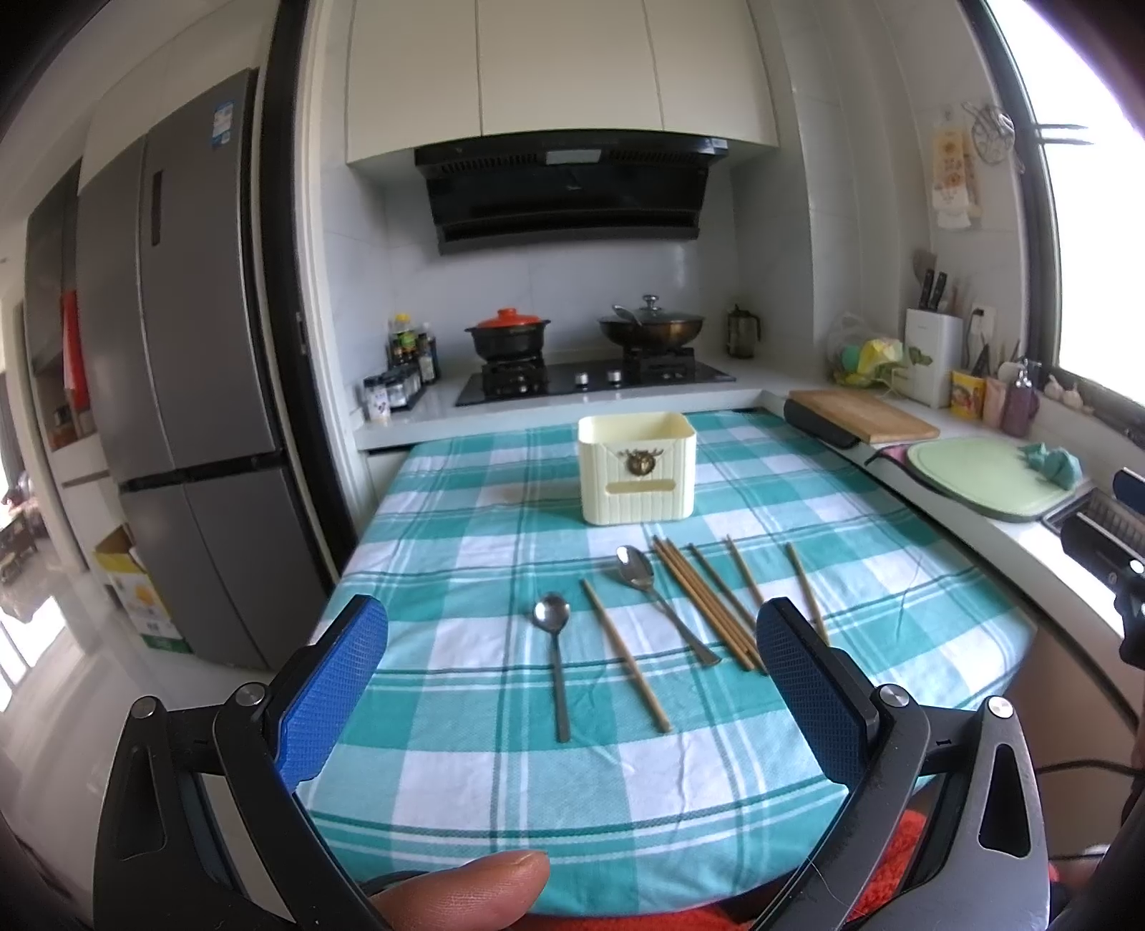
> What's the depth of the small spoon near (637, 573) in this frame?
a. 50cm b. 12cm c. 24cm
a.
> I'm about to grab the cream utensil holder. How wide is it?
a. 33cm b. 16cm c. 69cm
b.
> What's the depth of the chopstick near (602, 615) in this frame?
a. 45cm b. 31cm c. 66cm d. 21cm
a.
> Is it the fridge or the cream utensil holder that's closer to the camera?
a. the fridge b. the cream utensil holder
b.
